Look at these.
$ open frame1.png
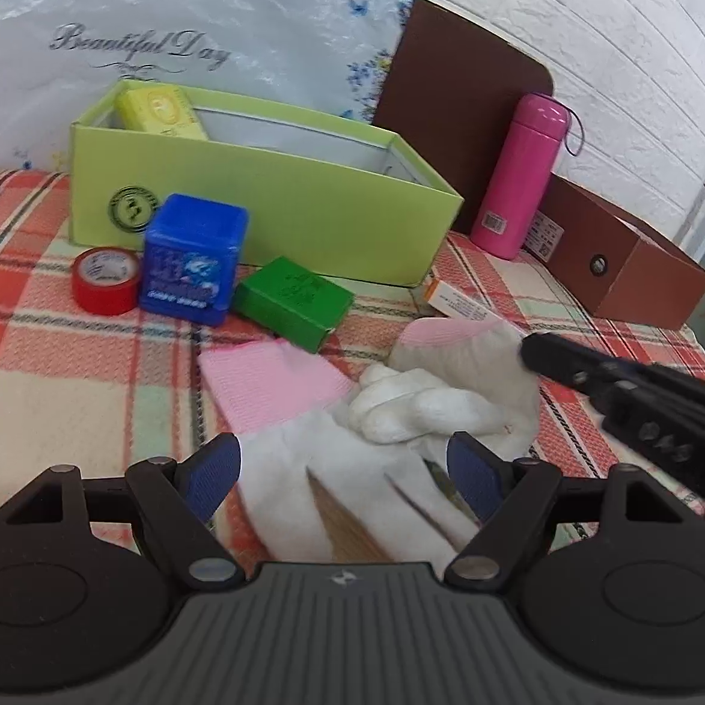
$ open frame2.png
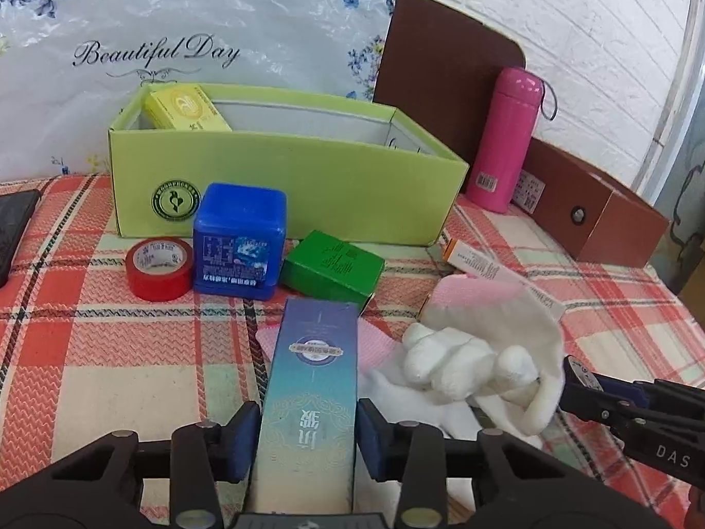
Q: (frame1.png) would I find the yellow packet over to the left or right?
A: left
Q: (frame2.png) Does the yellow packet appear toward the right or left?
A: left
